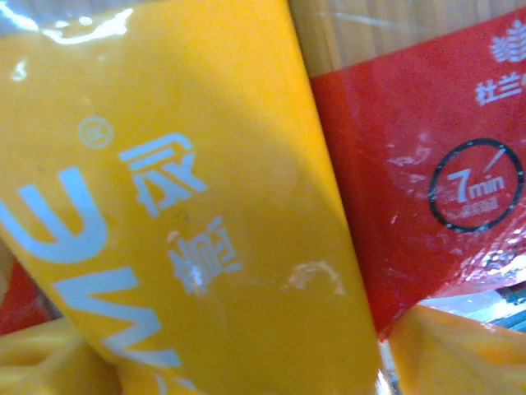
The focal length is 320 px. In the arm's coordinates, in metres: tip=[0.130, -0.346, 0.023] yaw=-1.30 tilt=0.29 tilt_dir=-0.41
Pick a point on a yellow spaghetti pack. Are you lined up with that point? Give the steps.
Yellow spaghetti pack: pixel (181, 206)
Spot straight below the gripper: (260, 320)
Gap right in the image: about -0.019 m
Gap up in the image: about 0.041 m
Image right, in the arm's axes = (cos(yaw), sin(yaw)) = (cos(-1.30), sin(-1.30)) = (0.267, -0.964)
Image up, in the arm's axes = (-sin(yaw), cos(yaw)) = (0.964, 0.267)
Move = gap right * image right + gap up * image up = -0.019 * (0.267, -0.964) + 0.041 * (0.964, 0.267) = (0.034, 0.029) m
Goal = tip + move = (0.130, -0.346) + (0.034, 0.029) = (0.164, -0.317) m
Length of the move = sqrt(0.034^2 + 0.029^2) = 0.045 m
Lined up (within 0.02 m)? 0.045 >= 0.02, so no
